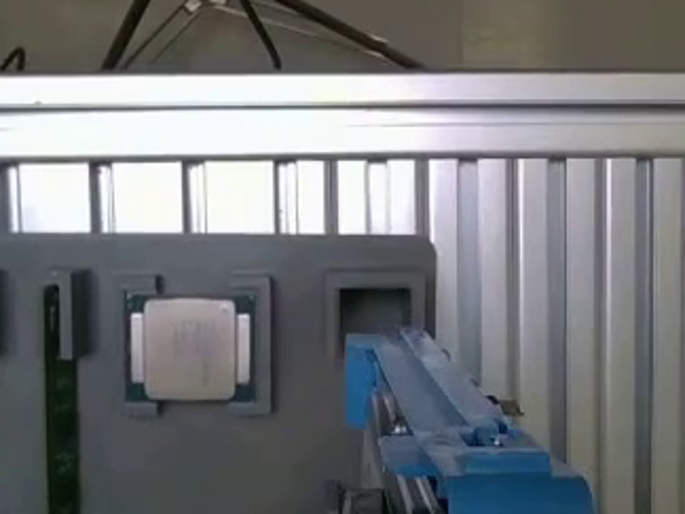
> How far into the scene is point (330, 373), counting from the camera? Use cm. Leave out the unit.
35.9
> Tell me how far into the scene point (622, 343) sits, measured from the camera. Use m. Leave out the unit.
0.373
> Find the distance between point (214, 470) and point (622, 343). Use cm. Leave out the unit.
18.9
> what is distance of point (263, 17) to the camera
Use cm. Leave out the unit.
117.0
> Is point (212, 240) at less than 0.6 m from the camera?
Yes.
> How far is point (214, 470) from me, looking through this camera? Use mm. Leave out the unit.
360
